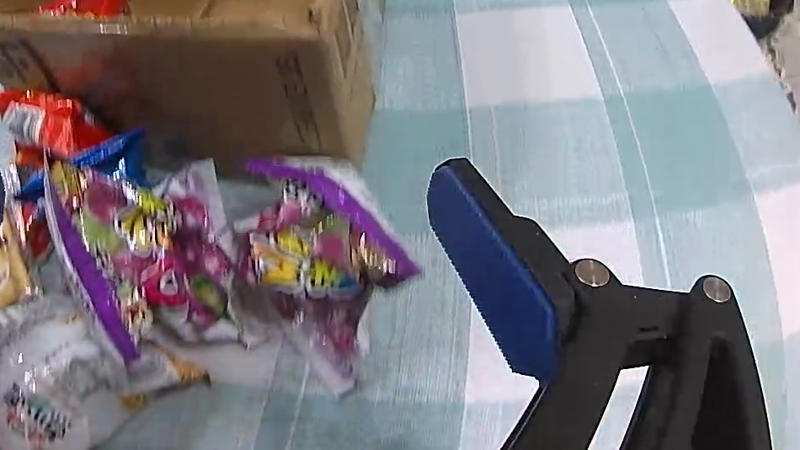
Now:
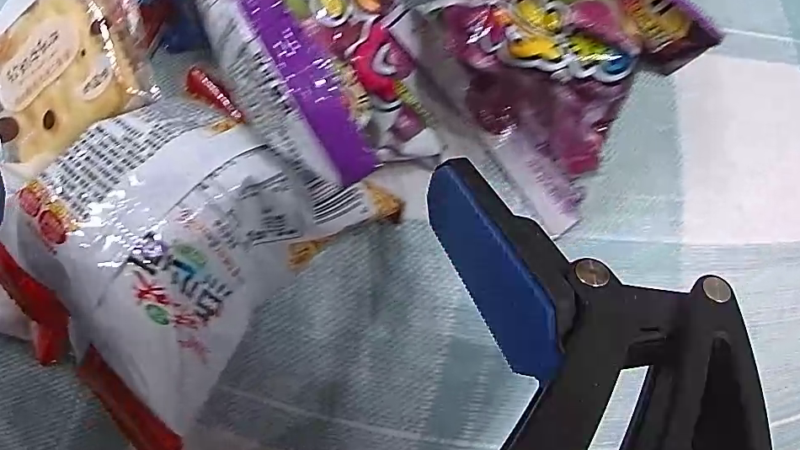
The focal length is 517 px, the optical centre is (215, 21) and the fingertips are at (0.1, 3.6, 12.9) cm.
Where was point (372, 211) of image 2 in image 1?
[177, 378]
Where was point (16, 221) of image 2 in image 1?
out of view
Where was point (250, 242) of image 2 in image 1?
[86, 393]
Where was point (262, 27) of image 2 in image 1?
[77, 266]
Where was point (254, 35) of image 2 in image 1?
[74, 270]
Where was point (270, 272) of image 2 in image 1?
[106, 412]
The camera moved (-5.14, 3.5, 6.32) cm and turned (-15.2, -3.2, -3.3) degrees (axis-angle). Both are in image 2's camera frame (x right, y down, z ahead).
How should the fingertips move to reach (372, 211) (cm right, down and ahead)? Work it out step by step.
In image 1: (177, 378)
Lens distortion: too large to triangulate
Estimated depth ≈ 12.4 cm
Right of the camera ≈ 4.1 cm
Down from the camera ≈ 5.0 cm
From the fingertips = (right, down, depth) - fingertips = (4.1, 5.0, 12.4) - (0.1, 3.6, 12.9) = (4.0, 1.4, -0.5) cm
Would the fingertips close on that exact spot? maybe
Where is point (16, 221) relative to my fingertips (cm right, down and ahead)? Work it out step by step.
In image 1: out of view, so can't triangulate
Estimated depth ≈ 11.6 cm
Right of the camera ≈ -5.0 cm
Down from the camera ≈ 5.0 cm
From the fingertips = (right, down, depth) - fingertips = (-5.0, 5.0, 11.6) - (0.1, 3.6, 12.9) = (-5.1, 1.4, -1.3) cm
Would the fingertips close on that exact spot? no
